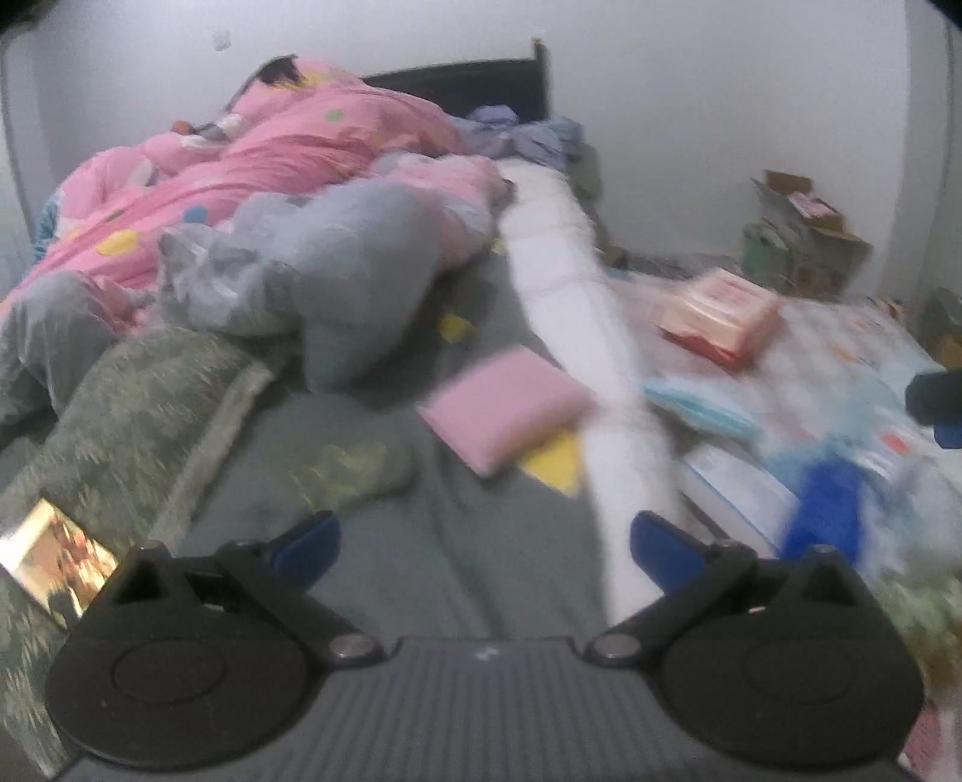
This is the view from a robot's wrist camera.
A gripper closing on the pink cushion needs an opening of about 10.3 centimeters.
